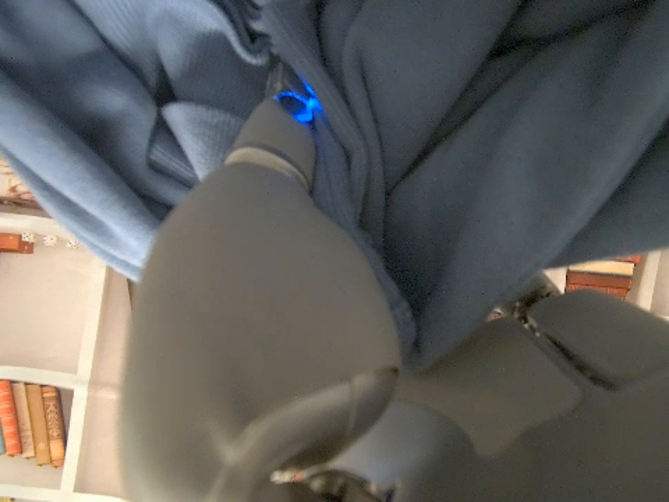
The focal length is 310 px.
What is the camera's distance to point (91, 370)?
19.04 inches

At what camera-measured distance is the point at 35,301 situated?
480 mm

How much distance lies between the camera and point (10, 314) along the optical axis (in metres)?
0.476

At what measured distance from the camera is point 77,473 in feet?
1.579

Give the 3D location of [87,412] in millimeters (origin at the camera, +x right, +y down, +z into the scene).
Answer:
(-361, 218, 483)

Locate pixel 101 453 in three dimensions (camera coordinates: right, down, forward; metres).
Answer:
(-0.342, 0.276, 0.481)

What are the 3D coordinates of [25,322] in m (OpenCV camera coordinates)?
(-0.437, 0.095, 0.479)

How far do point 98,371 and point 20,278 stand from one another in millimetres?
159

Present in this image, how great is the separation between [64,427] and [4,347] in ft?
0.433

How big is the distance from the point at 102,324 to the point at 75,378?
0.267ft

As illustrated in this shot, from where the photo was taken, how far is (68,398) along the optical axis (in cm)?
48.3

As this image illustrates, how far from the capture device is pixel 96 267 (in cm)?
48.5

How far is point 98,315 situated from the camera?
485 millimetres

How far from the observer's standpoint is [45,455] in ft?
1.583

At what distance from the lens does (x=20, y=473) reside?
1.579 ft
